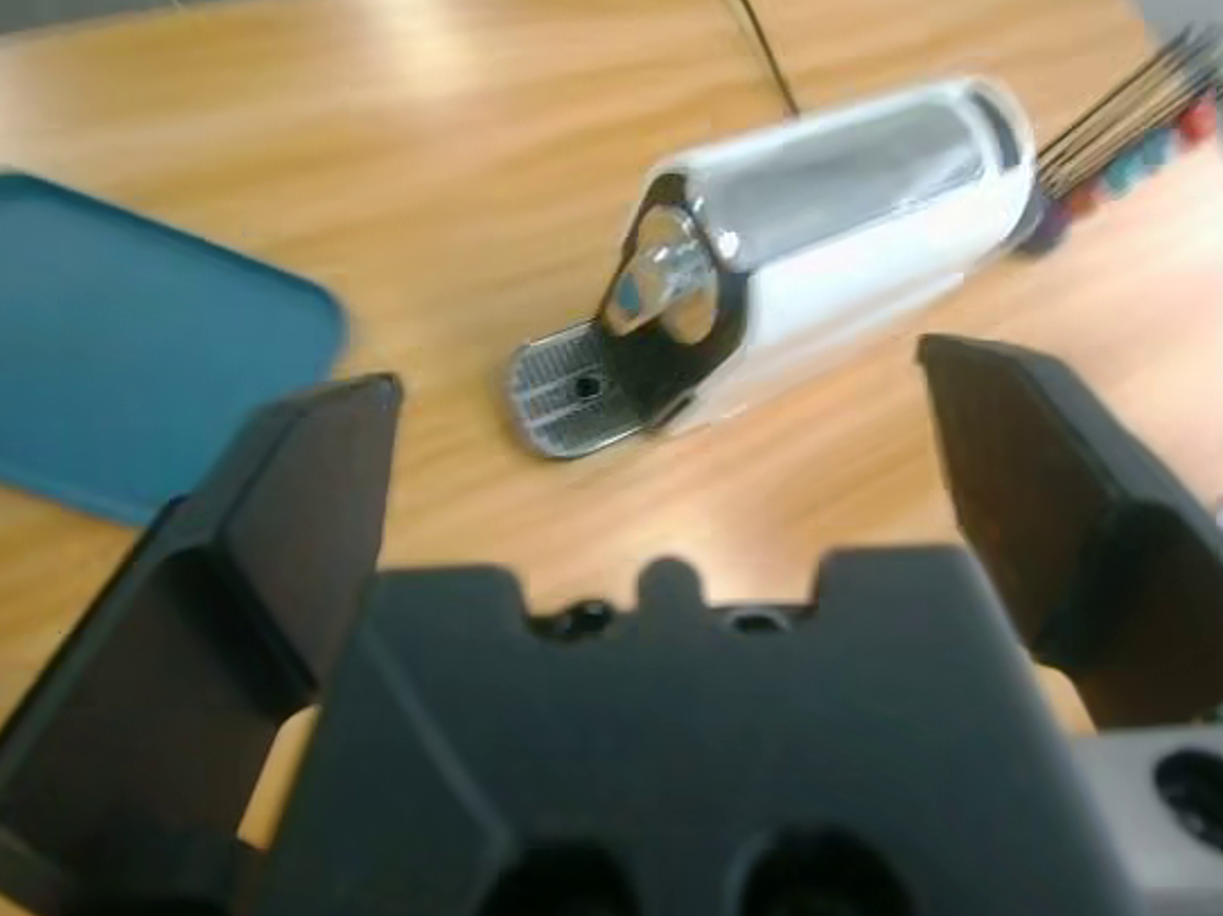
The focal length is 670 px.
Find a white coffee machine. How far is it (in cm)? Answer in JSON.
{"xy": [842, 238], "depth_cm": 29.9}
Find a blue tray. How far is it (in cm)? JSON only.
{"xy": [95, 359], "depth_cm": 38.1}
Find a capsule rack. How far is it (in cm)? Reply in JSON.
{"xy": [1127, 134], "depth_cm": 55.2}
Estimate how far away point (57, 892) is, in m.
0.053
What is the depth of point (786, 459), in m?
0.512
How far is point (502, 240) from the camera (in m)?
0.485
